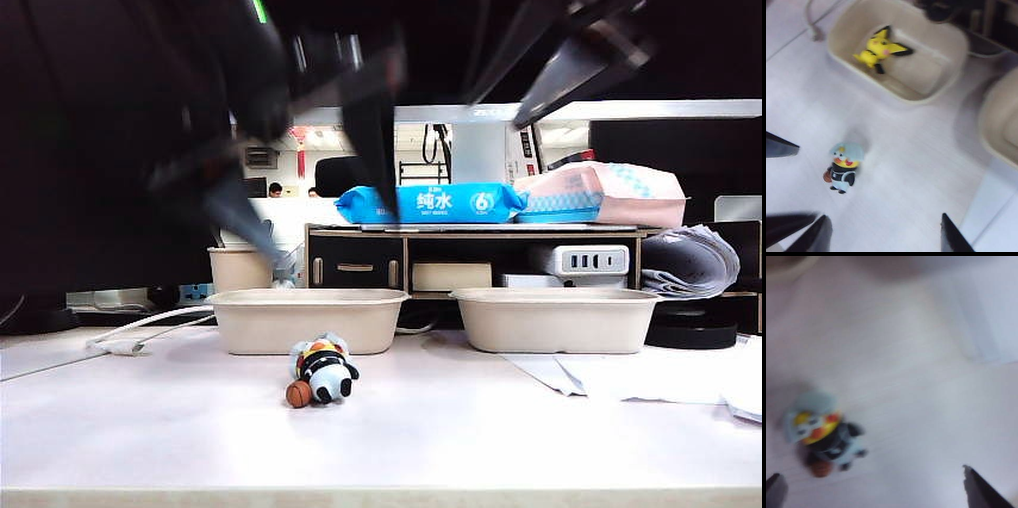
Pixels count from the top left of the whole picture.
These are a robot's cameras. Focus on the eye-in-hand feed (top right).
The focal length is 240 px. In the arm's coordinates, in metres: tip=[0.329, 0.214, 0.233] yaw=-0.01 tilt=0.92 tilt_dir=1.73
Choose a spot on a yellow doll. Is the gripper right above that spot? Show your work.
Yellow doll: pixel (879, 51)
Where the gripper would land: (938, 216)
Offset right in the image ≈ -0.079 m
Offset up in the image ≈ 0.222 m
Image right, in the arm's axes = (cos(yaw), sin(yaw)) = (cos(-0.01), sin(-0.01)) = (1.000, -0.010)
Image up, in the arm's axes = (-sin(yaw), cos(yaw)) = (0.010, 1.000)
Move = offset right × image right + offset up × image up = -0.079 × (1.000, -0.010) + 0.222 × (0.010, 1.000) = (-0.077, 0.223) m
Goal = tip + move = (0.329, 0.214) + (-0.077, 0.223) = (0.252, 0.437) m
Distance to move = √((-0.077)² + 0.223²) = 0.236 m
Lined up (within 0.02 m)? 0.236 ≥ 0.02, so no
